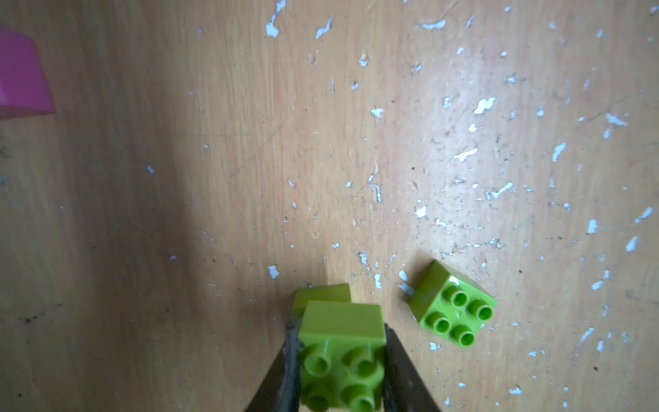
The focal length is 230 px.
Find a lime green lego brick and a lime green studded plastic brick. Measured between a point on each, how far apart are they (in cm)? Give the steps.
Lime green lego brick: pixel (337, 292), depth ≈ 13.0 cm
Lime green studded plastic brick: pixel (451, 305), depth ≈ 12.4 cm
Offset across the image ≈ 6.1 cm
Depth offset = 13.0 − 12.4 = 0.6 cm
Distance = √(offset across the image² + depth offset²) = √(6.1² + 0.6²) = 6.1 cm
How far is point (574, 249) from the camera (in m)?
0.140
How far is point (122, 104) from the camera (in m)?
0.117
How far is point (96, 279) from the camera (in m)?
0.132
